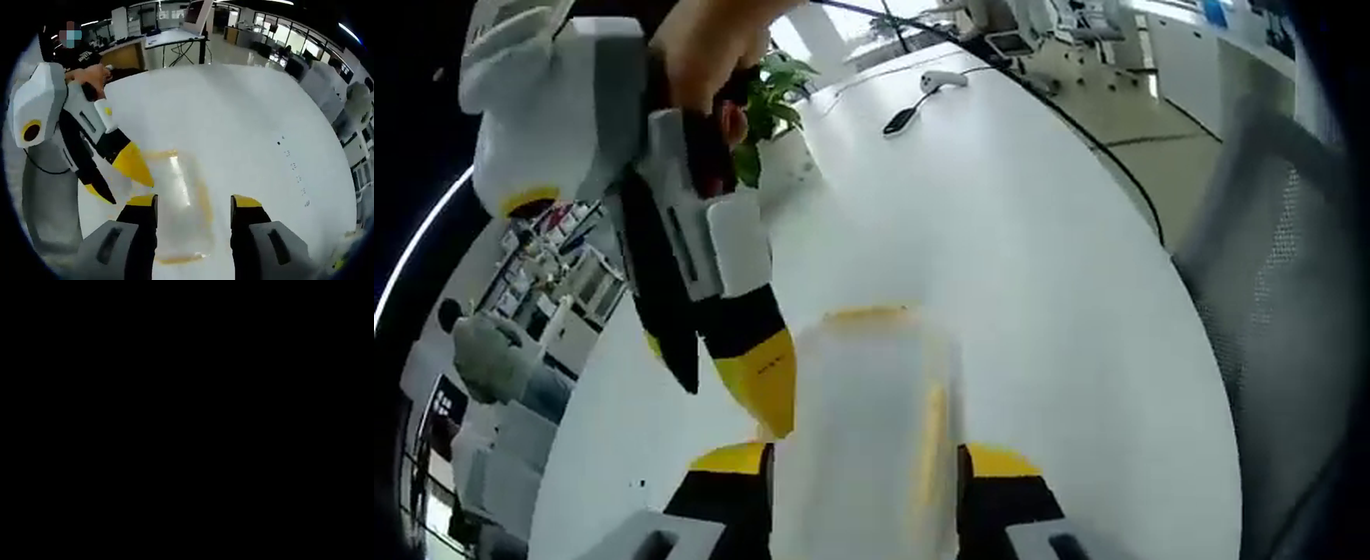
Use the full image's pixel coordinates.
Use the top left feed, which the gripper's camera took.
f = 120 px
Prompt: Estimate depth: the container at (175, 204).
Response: about 8.6 in

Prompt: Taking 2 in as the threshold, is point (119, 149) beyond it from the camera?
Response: yes

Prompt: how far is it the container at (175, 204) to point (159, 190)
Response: about 1.7 in

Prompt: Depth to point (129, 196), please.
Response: about 8.7 in

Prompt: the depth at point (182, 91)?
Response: about 15.7 in

